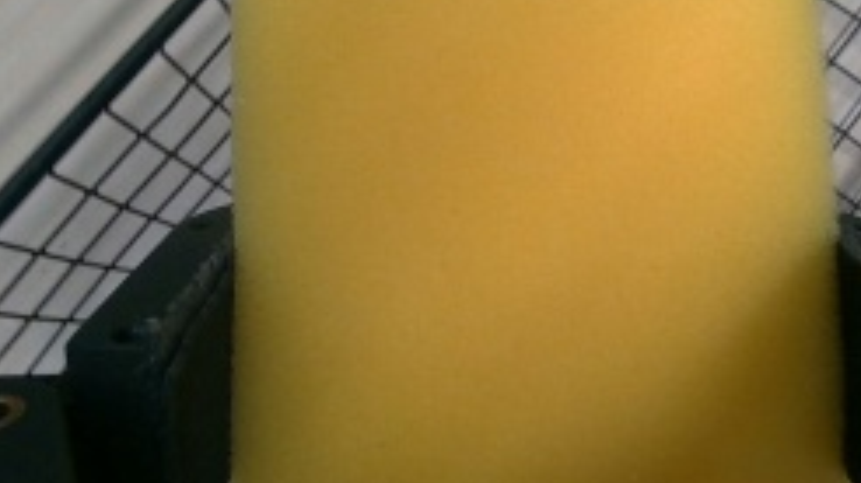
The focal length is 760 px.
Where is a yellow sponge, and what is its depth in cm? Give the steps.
Position in the image: (540, 383)
Edges: (239, 259), (831, 259)
Size in pixels = 831 − 239 = 592 px
Actual size ≈ 6.3 cm
Distance from the camera = focal length × actual size ÷ size in pixels = 760 × 6.3 ÷ 592 = 8.1 cm
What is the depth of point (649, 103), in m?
0.081
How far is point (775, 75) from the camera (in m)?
0.082
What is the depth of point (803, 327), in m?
0.080
